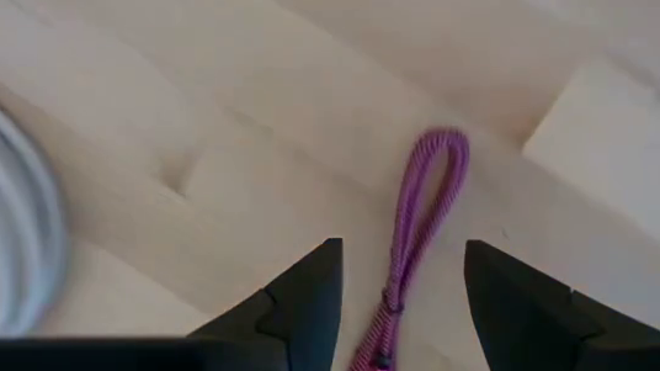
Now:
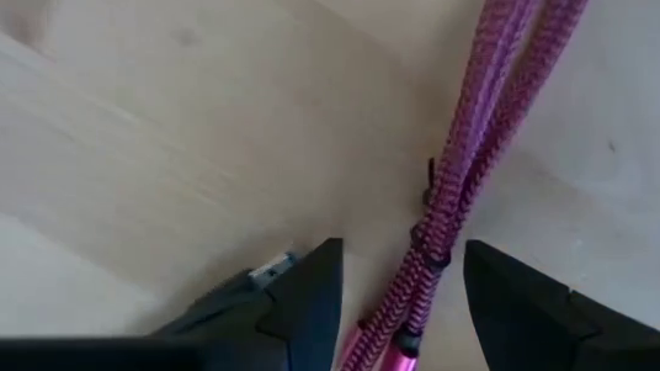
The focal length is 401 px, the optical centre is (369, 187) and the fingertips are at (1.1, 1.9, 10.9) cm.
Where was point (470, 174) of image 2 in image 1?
[409, 259]
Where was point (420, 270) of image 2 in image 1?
[386, 315]
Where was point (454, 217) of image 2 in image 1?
[401, 283]
